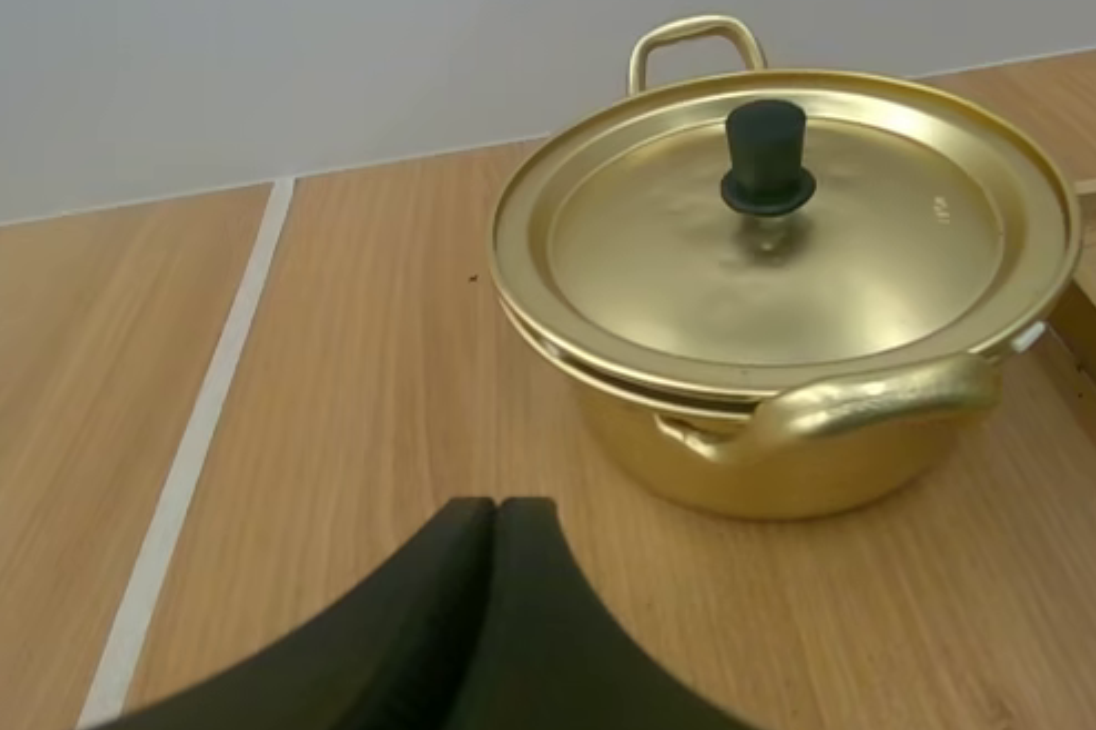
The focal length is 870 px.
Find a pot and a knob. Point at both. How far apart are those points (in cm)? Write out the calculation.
Pot: pixel (782, 274), depth ≈ 23.5 cm
Knob: pixel (766, 180), depth ≈ 24.9 cm
Difference in the image plane ≈ 2.8 cm
Depth difference = 24.9 - 23.5 = 1.4 cm
Distance = √(difference in the image plane² + depth difference²) = √(2.8² + 1.4²) = 3.1 cm
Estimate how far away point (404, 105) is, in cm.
45.2
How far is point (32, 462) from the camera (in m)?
0.322
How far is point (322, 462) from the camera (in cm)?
30.4
